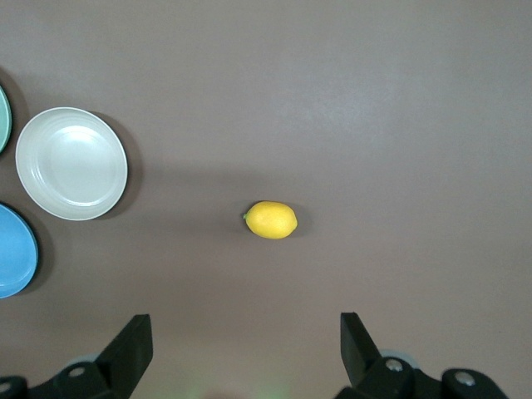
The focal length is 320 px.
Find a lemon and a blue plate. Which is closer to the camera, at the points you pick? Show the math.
Lemon: at (270, 219), depth ≈ 52.9 cm
Blue plate: at (19, 253), depth ≈ 60.7 cm
Compare the depths: 52.9 < 60.7
Answer: lemon
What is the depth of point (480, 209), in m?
0.57
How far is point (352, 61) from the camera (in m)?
0.53
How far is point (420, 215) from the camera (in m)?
0.57
